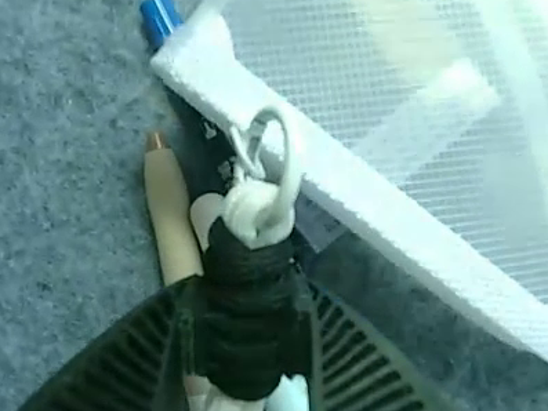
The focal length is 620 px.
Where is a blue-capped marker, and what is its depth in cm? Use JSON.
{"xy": [162, 19], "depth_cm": 16.8}
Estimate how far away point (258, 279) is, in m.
0.111
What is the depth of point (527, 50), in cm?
17.2
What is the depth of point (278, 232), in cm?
11.1
